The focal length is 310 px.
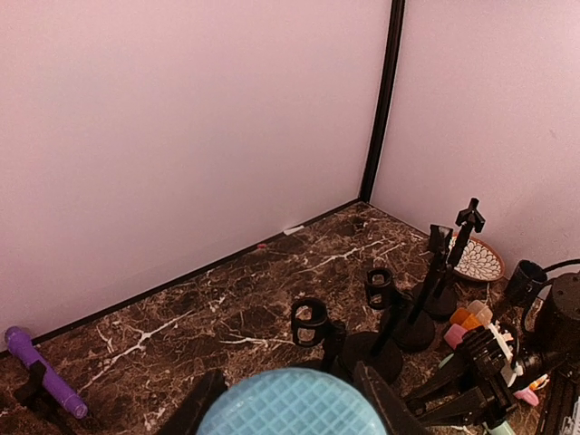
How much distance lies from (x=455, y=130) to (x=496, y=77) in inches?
7.63

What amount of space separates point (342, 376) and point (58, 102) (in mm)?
581

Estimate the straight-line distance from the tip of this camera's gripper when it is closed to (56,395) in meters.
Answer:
0.426

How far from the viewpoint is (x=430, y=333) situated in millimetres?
509

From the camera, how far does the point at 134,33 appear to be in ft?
1.211

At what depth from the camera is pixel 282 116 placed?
0.649m

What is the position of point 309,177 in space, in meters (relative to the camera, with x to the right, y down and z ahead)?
(0.070, -0.108, 0.806)

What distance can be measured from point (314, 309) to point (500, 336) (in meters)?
0.192

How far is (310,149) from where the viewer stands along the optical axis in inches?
29.96

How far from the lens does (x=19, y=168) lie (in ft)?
1.085

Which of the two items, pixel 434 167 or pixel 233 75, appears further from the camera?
pixel 434 167

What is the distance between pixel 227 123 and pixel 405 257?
526 millimetres

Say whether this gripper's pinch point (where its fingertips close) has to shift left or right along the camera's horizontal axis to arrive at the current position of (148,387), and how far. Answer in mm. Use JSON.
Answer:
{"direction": "left", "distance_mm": 206}

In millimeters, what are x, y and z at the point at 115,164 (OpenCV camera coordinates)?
(-267, -87, 444)

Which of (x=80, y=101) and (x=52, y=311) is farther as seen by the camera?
(x=52, y=311)

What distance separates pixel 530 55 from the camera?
1.697ft

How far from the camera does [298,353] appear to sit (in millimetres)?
484

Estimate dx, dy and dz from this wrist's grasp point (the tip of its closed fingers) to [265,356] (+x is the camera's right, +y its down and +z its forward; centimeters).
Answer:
(-2.9, 17.0, 38.1)

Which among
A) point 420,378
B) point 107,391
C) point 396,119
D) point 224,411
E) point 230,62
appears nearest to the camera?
point 224,411

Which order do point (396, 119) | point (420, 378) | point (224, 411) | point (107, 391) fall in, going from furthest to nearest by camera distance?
point (396, 119), point (420, 378), point (107, 391), point (224, 411)

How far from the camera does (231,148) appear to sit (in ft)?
1.955

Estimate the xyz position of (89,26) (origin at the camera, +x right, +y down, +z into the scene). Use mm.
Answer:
(-270, -268, 318)

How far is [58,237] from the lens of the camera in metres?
0.414

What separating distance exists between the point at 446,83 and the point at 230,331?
81.2cm

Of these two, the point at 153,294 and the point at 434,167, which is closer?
the point at 153,294

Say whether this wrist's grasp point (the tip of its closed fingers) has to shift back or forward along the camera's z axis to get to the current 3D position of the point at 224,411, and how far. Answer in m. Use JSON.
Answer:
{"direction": "back", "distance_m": 0.029}

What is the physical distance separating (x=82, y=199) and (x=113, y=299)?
0.220 metres
